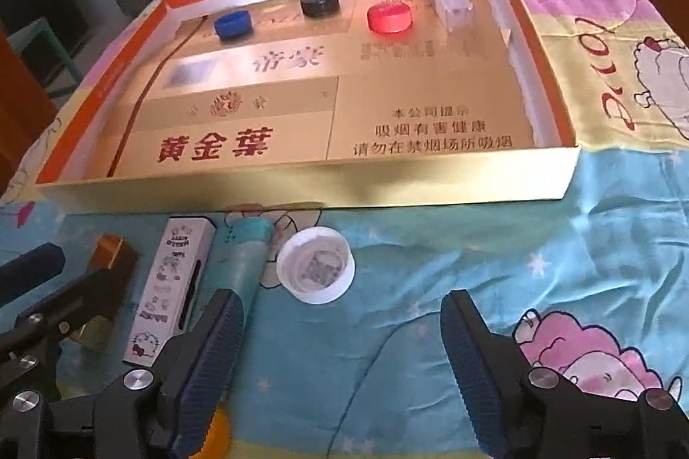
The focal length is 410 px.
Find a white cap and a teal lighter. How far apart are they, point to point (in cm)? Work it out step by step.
White cap: at (316, 268), depth ≈ 16.3 cm
Teal lighter: at (243, 261), depth ≈ 17.0 cm
Offset across the image ≈ 3.2 cm
Depth offset = 17.0 − 16.3 = 0.7 cm
Straight-line distance = √(offset across the image² + depth offset²) = √(3.2² + 0.7²) = 3.3 cm
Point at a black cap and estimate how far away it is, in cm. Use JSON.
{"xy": [320, 2], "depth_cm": 29.1}
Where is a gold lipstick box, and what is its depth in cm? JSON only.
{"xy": [112, 250], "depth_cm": 18.4}
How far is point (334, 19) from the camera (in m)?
0.285
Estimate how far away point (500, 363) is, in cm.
8.0
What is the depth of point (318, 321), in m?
0.156
